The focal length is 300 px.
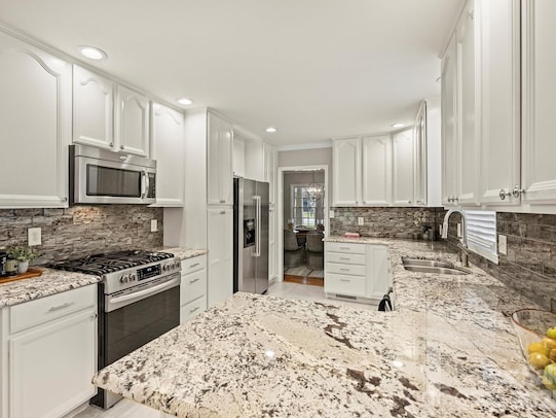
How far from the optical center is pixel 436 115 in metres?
2.85

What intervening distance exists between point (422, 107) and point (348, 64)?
49.0 inches

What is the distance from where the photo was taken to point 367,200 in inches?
177

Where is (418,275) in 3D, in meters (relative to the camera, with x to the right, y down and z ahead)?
(0.94, 0.45, 2.06)

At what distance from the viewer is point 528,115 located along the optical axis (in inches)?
36.5

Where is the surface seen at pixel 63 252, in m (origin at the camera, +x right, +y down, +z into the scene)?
(-1.67, 0.34, 2.21)

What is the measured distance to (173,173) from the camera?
9.90 ft

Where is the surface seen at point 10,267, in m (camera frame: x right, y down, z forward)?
(-1.67, 0.36, 1.75)

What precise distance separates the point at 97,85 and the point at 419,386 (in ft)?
8.69

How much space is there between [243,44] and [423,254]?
2.44m

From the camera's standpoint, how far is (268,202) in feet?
15.5

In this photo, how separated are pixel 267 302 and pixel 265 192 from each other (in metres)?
3.28

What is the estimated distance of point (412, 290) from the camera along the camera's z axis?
5.50 feet

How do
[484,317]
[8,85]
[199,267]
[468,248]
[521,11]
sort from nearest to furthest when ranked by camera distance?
[521,11], [484,317], [8,85], [468,248], [199,267]

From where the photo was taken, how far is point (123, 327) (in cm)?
203

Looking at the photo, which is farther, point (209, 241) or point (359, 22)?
point (209, 241)

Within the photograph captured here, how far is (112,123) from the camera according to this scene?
2.32 metres

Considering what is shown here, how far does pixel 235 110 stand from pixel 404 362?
2.97m

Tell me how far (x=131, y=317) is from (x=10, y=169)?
1225mm

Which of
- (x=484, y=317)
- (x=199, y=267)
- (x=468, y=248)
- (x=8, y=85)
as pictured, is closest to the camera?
(x=484, y=317)

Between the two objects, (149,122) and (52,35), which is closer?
(52,35)

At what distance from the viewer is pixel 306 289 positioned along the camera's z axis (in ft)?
15.9
